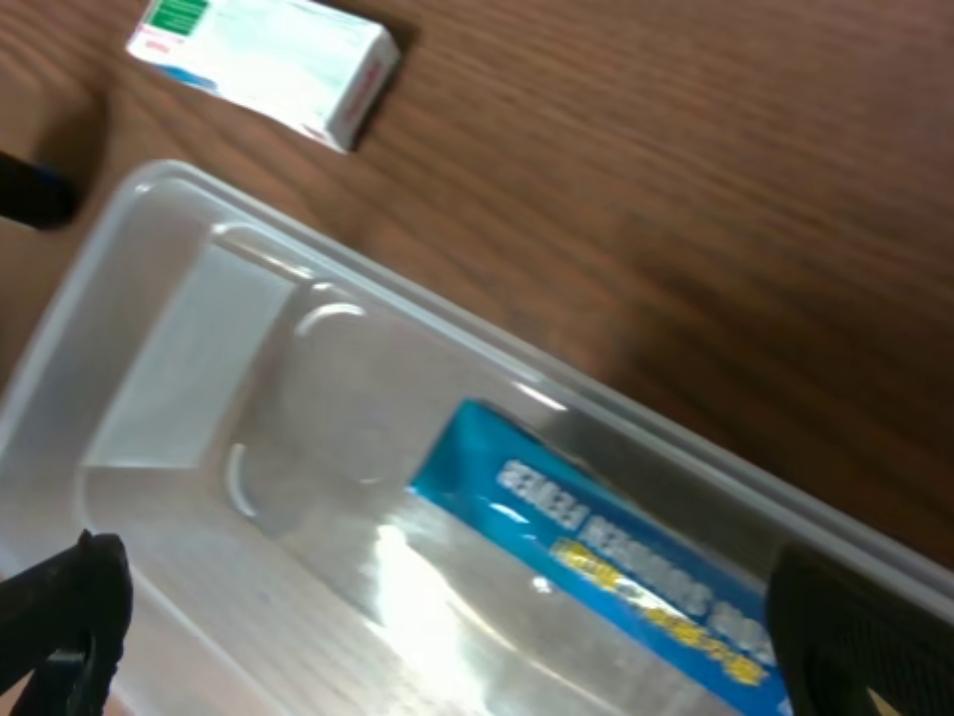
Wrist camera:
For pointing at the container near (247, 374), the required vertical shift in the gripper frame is down.
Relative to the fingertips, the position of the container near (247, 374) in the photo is higher.
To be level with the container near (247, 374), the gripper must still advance 185 mm.
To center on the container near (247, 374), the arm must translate left.
